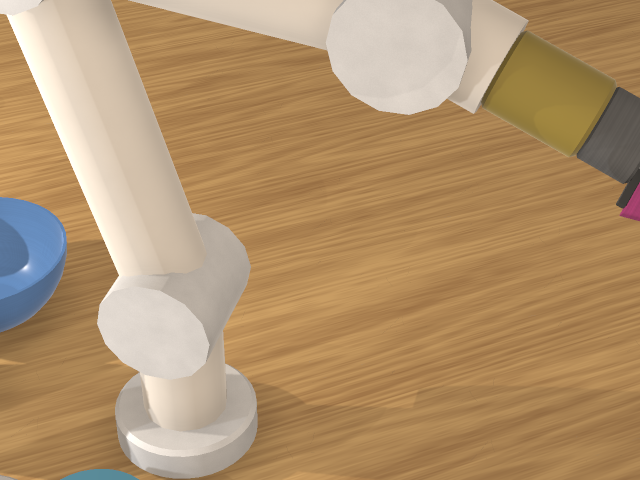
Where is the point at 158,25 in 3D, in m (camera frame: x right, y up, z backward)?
(-0.227, 0.301, -1.746)

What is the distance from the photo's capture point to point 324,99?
1.583 m

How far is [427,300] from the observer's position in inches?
49.73

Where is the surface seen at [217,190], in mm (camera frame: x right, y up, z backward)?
(-117, 57, -1420)

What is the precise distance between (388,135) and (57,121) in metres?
0.664

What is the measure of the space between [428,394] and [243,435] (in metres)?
0.186

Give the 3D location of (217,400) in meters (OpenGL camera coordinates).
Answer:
(-0.088, -0.138, -1.070)

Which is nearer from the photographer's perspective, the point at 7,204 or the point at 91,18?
the point at 91,18

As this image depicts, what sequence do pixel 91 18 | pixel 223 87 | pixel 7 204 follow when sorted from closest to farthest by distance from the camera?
pixel 91 18 → pixel 7 204 → pixel 223 87

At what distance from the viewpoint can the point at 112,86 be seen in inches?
35.11

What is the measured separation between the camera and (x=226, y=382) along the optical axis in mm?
1116

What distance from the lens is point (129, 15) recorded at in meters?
1.770

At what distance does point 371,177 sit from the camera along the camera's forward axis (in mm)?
1441

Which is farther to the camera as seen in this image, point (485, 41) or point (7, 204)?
point (7, 204)

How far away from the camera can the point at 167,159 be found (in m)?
0.950

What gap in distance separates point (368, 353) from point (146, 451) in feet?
0.824

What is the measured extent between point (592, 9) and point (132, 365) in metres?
1.040

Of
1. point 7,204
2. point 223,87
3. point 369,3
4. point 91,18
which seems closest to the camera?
point 369,3

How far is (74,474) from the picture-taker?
104.3 centimetres

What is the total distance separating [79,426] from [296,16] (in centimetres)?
47.6

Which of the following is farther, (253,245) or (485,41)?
(253,245)

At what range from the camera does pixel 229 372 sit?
112.7 cm

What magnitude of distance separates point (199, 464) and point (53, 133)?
0.603 meters
